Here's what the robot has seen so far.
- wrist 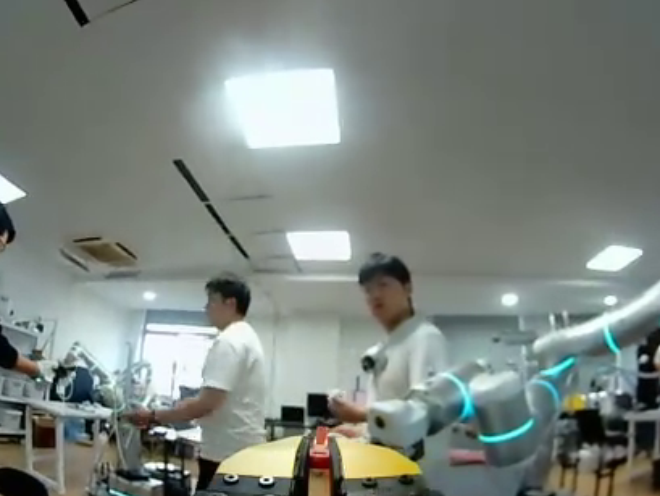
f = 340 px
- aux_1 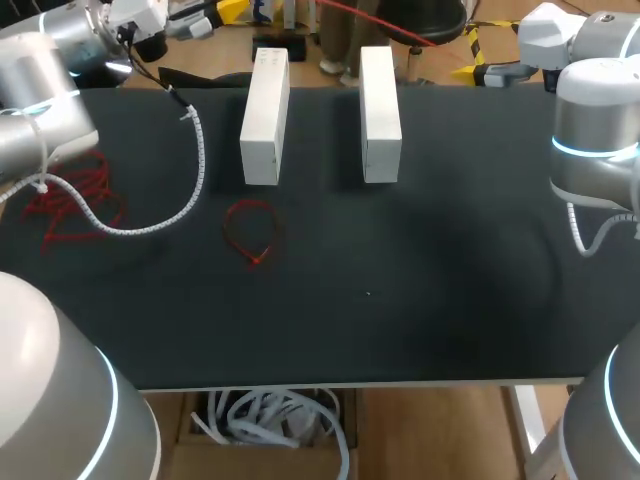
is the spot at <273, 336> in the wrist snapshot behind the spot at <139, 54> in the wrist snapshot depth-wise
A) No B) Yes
B
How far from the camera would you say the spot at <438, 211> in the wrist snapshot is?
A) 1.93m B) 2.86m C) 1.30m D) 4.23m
B
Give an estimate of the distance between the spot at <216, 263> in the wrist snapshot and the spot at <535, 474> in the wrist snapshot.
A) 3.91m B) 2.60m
A
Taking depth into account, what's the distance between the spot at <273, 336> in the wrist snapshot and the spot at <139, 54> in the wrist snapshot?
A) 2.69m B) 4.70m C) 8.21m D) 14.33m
B
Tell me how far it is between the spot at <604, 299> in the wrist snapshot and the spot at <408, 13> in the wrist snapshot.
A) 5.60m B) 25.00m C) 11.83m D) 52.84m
A
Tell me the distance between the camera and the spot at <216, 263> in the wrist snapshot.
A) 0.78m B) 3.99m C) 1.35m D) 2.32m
B
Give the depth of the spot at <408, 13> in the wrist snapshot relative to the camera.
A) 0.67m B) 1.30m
B
